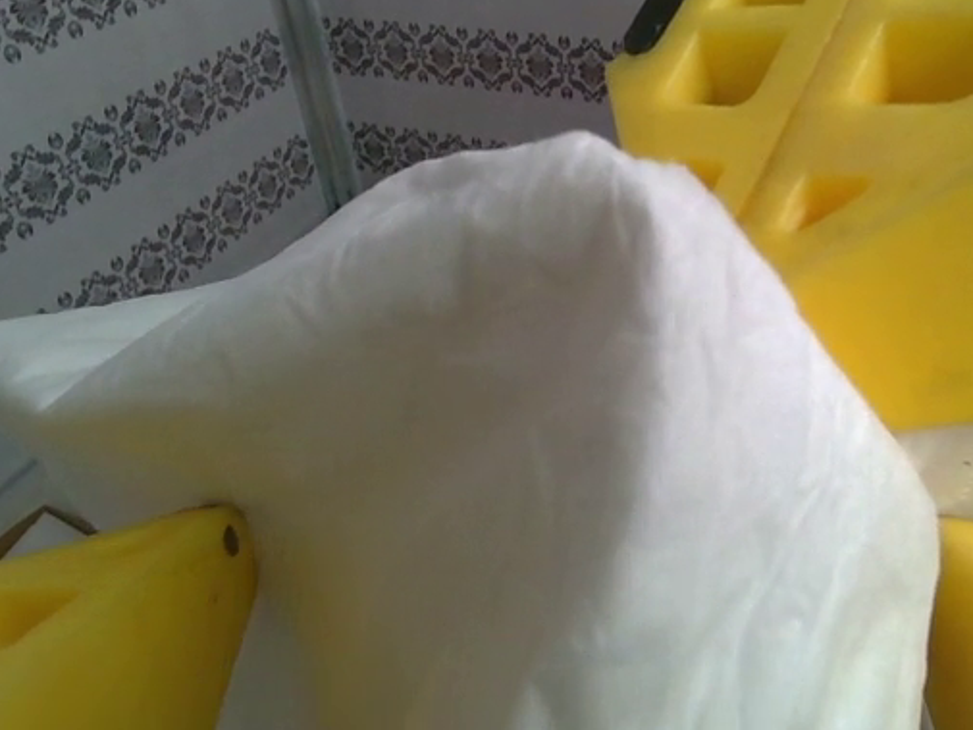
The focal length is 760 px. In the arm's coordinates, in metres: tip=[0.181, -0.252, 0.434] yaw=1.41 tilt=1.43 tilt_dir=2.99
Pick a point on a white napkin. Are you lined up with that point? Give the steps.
White napkin: at (544, 442)
Spot straight below the gripper: (575, 550)
Error right in the picture ~ -0.002 m
Error up in the picture ~ -0.013 m (measured parallel to the ground, though from here the point appears above the landing spot)
Picture right, in the arm's axes = (cos(yaw), sin(yaw)) = (cos(1.41), sin(1.41)) = (0.160, 0.987)
Picture up, in the arm's axes = (-sin(yaw), cos(yaw)) = (-0.987, 0.160)
Move = error right * picture right + error up * picture up = -0.002 * (0.160, 0.987) + (-0.013) * (-0.987, 0.160) = (0.013, -0.004) m
Goal = tip + move = (0.181, -0.252) + (0.013, -0.004) = (0.194, -0.256) m
Length of the move = sqrt(0.013**2 + (-0.004)**2) = 0.014 m
Lined up (within 0.02 m)? 0.014 < 0.02, so yes
